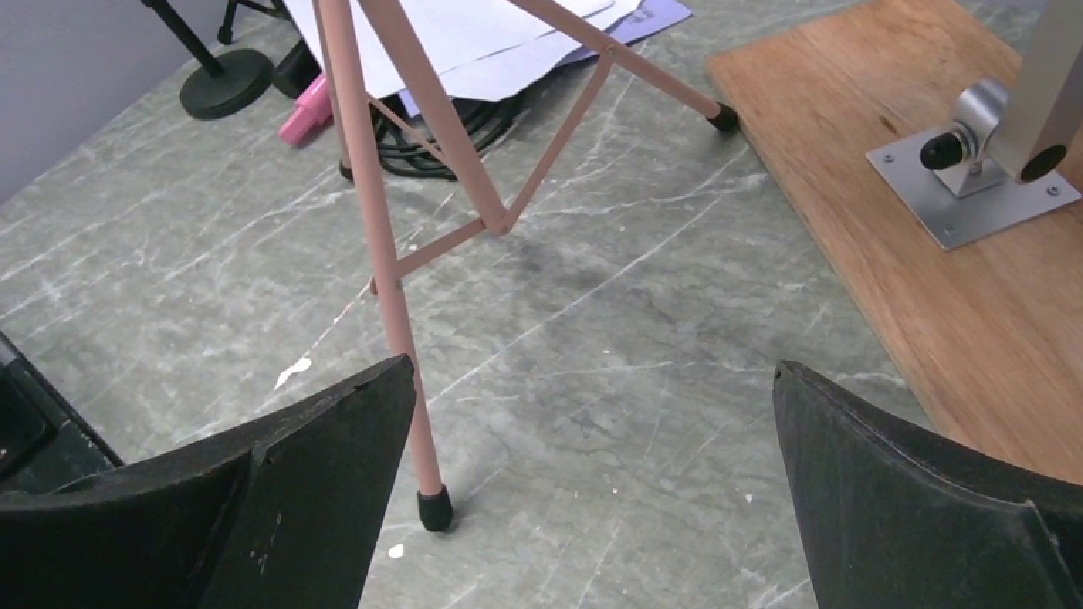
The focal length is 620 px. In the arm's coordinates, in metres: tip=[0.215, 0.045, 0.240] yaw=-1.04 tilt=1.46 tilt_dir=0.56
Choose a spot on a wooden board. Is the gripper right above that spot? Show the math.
Wooden board: at (1038, 324)
Going straight down, the gripper lands at: (690, 559)
Error right in the image ≈ 0.216 m
Error up in the image ≈ 0.121 m
Image right, in the arm's axes = (cos(yaw), sin(yaw)) = (cos(-1.04), sin(-1.04)) = (0.506, -0.862)
Image up, in the arm's axes = (-sin(yaw), cos(yaw)) = (0.862, 0.506)
Move = error right × image right + error up × image up = 0.216 × (0.506, -0.862) + 0.121 × (0.862, 0.506) = (0.214, -0.125) m
Target = tip + move = (0.215, 0.045) + (0.214, -0.125) = (0.429, -0.080) m
Length of the move = √(0.214² + (-0.125)²) = 0.248 m
Lined up (within 0.02 m)? 0.248 ≥ 0.02, so no
